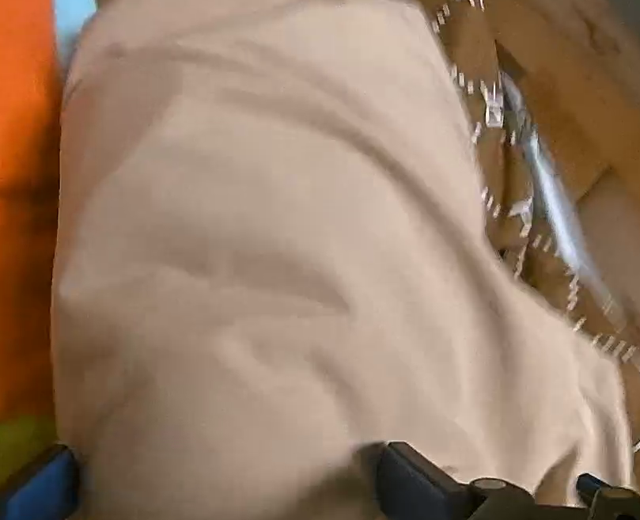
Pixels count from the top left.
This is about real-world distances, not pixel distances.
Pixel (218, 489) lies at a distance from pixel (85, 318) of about 2.1 inches.
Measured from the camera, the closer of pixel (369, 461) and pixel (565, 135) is pixel (369, 461).
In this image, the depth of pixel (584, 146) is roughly 19.8 inches.
